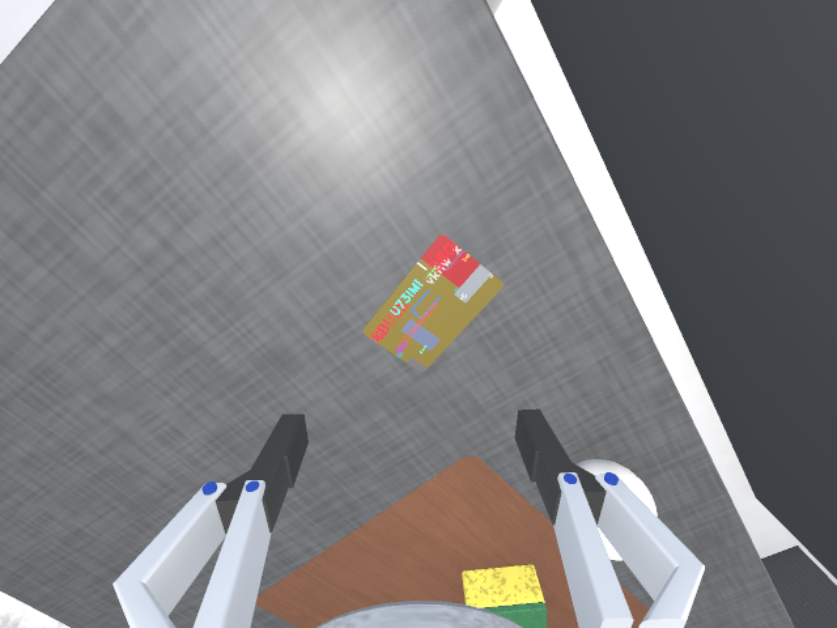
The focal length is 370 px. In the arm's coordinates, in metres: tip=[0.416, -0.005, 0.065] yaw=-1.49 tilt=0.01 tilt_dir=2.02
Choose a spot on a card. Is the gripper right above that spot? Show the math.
Card: pixel (433, 304)
Where the gripper would land: (412, 340)
Offset right in the picture ≈ 0.014 m
Offset up in the picture ≈ 0.027 m
Picture right, in the arm's axes = (cos(yaw), sin(yaw)) = (cos(-1.49), sin(-1.49)) = (0.081, -0.997)
Picture up, in the arm's axes = (-sin(yaw), cos(yaw)) = (0.997, 0.081)
Move = offset right × picture right + offset up × picture up = 0.014 × (0.081, -0.997) + 0.027 × (0.997, 0.081) = (0.028, -0.012) m
Target = tip + move = (0.416, -0.005) + (0.028, -0.012) = (0.444, -0.017) m
Distance to move = √(0.028² + (-0.012)²) = 0.030 m
Lined up (within 0.02 m)? 0.030 ≥ 0.02, so no
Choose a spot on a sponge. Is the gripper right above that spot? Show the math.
Sponge: pixel (508, 593)
Where the gripper would land: (412, 340)
Offset right in the picture ≈ 0.085 m
Offset up in the picture ≈ -0.244 m
Picture right, in the arm's axes = (cos(yaw), sin(yaw)) = (cos(-1.49), sin(-1.49)) = (0.081, -0.997)
Picture up, in the arm's axes = (-sin(yaw), cos(yaw)) = (0.997, 0.081)
Move = offset right × picture right + offset up × picture up = 0.085 × (0.081, -0.997) + (-0.244) × (0.997, 0.081) = (-0.236, -0.105) m
Target = tip + move = (0.416, -0.005) + (-0.236, -0.105) = (0.180, -0.110) m
Distance to move = √((-0.236)² + (-0.105)²) = 0.258 m
Lined up (within 0.02 m)? 0.258 ≥ 0.02, so no
